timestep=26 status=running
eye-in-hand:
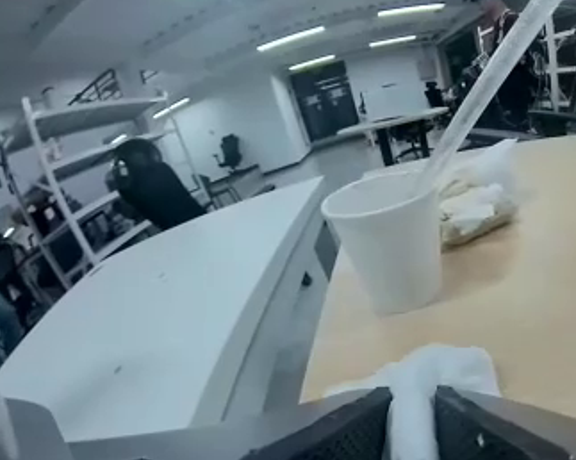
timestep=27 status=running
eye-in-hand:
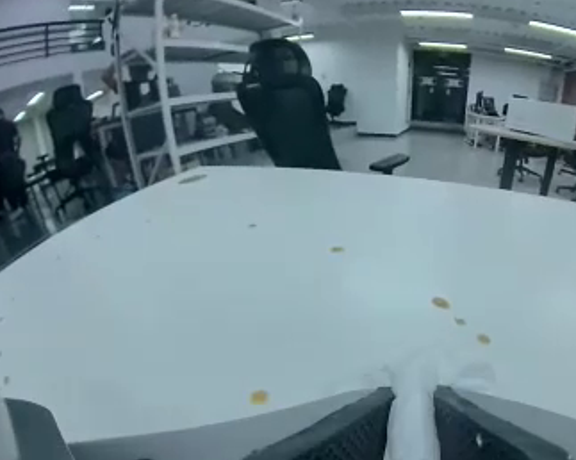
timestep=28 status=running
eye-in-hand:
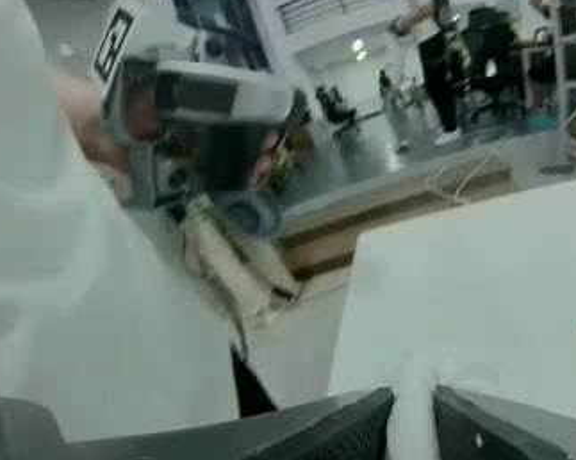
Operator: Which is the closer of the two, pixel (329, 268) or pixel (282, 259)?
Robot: pixel (329, 268)
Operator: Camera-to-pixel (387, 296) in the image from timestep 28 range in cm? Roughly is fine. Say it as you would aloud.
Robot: eighteen centimetres
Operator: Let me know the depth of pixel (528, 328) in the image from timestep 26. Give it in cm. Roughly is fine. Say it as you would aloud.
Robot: nine centimetres
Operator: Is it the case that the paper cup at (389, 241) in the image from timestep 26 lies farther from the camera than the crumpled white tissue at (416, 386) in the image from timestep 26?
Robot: yes
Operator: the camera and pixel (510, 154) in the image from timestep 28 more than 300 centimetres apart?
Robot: no
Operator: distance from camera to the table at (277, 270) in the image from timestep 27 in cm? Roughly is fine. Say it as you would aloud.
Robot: twenty-three centimetres
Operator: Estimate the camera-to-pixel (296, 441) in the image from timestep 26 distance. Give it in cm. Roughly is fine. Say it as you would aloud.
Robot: seven centimetres
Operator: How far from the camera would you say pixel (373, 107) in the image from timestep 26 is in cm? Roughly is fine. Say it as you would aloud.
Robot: two hundred thirteen centimetres
